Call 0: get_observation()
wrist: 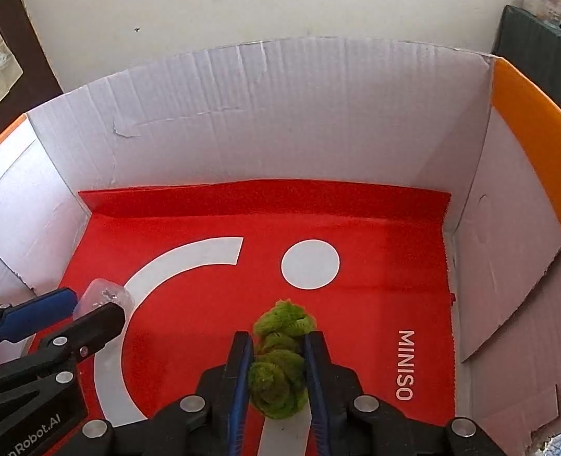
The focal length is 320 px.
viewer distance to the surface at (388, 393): 122 millimeters.
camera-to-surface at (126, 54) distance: 1078 millimeters.
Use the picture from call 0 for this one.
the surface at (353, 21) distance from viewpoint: 904 millimeters.
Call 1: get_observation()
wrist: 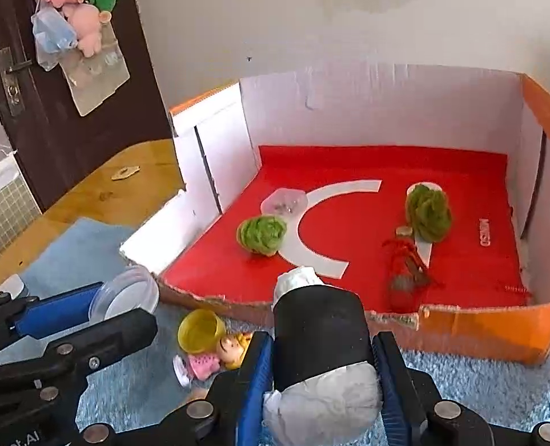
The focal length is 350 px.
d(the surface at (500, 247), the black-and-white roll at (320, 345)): 183 millimeters.
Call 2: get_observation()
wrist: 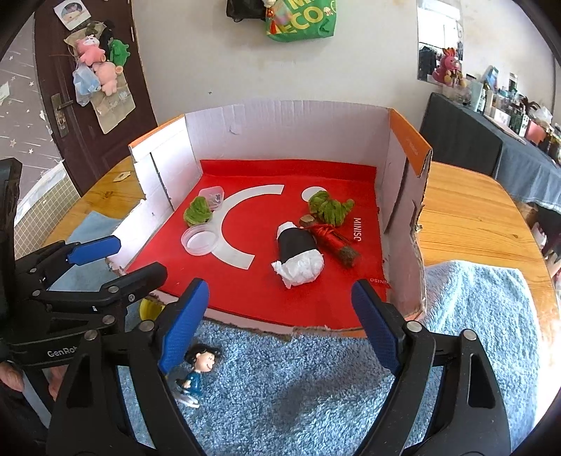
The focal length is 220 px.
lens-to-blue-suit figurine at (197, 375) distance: 118 millimeters.
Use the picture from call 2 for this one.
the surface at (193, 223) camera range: 229 millimeters.
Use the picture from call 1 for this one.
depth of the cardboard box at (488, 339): 135 millimeters.
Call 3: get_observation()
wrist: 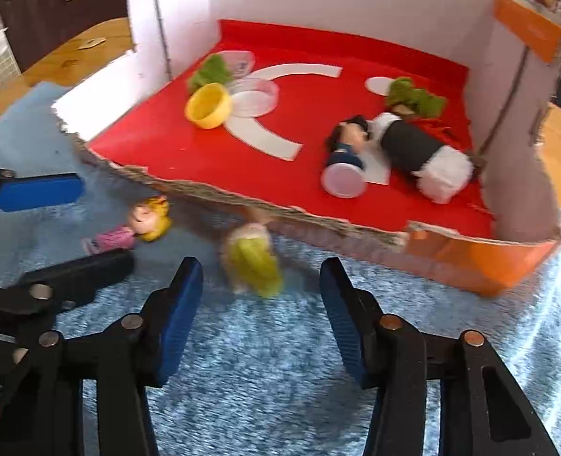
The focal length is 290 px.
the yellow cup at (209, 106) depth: 174 millimeters.
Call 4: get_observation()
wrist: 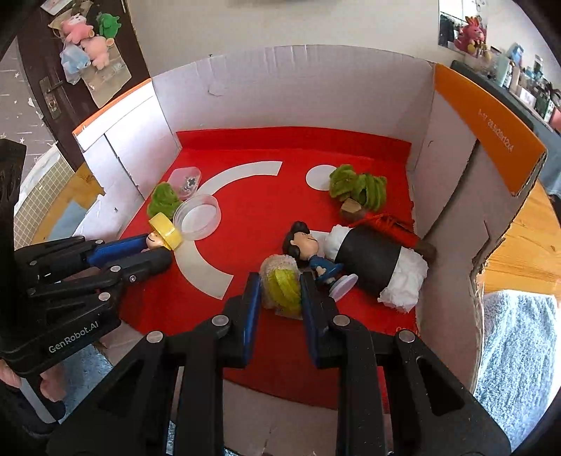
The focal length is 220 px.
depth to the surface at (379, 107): 147 millimeters.
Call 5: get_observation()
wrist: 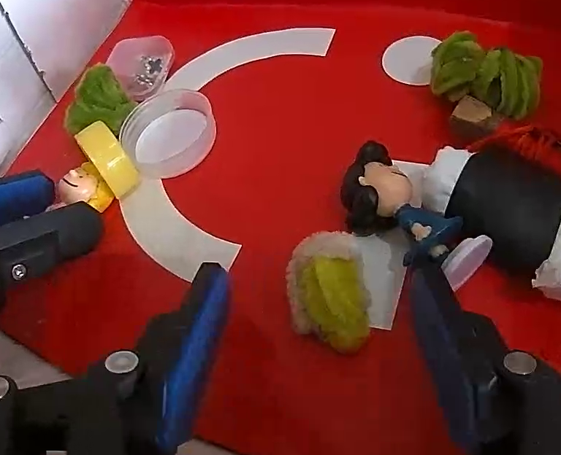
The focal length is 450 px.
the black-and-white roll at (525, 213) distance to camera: 115 millimeters.
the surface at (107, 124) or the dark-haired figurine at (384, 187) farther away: The surface at (107, 124).
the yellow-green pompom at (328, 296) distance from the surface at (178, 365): 51 millimeters.
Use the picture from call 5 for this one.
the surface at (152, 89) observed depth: 195 millimeters.
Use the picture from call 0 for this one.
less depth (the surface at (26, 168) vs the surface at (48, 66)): The surface at (26, 168).
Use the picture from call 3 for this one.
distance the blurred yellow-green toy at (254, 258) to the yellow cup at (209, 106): 113 millimeters.
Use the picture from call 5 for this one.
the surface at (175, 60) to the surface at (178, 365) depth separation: 130 millimeters.
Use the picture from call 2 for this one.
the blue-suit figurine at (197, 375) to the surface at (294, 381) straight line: 69 millimeters.
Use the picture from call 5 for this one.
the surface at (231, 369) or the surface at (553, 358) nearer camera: The surface at (553, 358).
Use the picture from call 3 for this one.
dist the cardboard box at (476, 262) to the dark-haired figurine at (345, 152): 83 millimeters.
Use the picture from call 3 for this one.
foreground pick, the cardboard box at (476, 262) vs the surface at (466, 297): The cardboard box at (476, 262).
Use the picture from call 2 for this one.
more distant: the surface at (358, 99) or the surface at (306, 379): The surface at (358, 99).
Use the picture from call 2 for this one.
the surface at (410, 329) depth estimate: 67 millimeters.
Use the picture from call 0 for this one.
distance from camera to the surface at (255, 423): 123 millimeters.
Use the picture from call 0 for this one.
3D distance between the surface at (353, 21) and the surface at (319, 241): 1032 millimeters.
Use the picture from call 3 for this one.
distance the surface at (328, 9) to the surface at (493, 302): 260 millimeters.
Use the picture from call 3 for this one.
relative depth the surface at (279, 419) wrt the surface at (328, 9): -112 millimeters.
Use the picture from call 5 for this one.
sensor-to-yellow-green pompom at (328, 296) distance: 121 millimeters.
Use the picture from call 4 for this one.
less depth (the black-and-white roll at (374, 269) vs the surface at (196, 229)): The black-and-white roll at (374, 269).
